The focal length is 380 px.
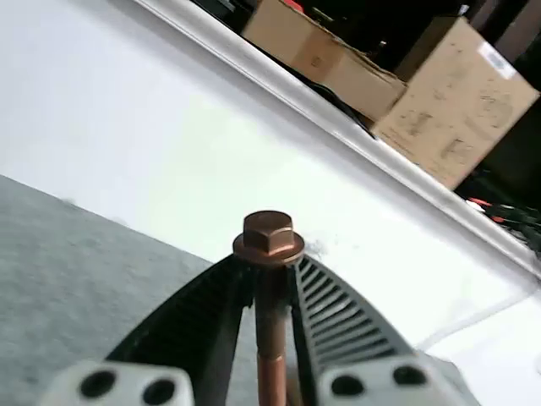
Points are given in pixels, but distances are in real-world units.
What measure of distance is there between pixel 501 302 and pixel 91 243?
0.730m

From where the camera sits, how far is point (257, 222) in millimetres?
121

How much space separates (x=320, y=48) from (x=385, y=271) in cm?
37.4

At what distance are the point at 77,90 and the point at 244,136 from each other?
20.6 centimetres

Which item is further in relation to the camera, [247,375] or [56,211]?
[56,211]

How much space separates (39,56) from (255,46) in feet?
0.806

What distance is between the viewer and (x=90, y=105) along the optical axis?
462 millimetres

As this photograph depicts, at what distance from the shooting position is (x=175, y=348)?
0.091 metres

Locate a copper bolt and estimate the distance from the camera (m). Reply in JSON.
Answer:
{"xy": [269, 245], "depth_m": 0.118}

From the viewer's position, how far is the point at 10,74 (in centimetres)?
43.4

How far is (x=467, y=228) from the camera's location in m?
0.637

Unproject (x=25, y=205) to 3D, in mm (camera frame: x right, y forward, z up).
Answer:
(-291, 454, -2)

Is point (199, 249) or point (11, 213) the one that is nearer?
point (11, 213)

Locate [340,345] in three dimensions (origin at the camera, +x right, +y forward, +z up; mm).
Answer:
(16, 90, -33)

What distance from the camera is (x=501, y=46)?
603mm

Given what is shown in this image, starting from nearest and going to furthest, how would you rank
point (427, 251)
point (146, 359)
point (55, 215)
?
point (146, 359)
point (55, 215)
point (427, 251)

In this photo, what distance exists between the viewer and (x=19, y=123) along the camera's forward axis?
45.7 centimetres

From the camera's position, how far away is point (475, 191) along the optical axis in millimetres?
736
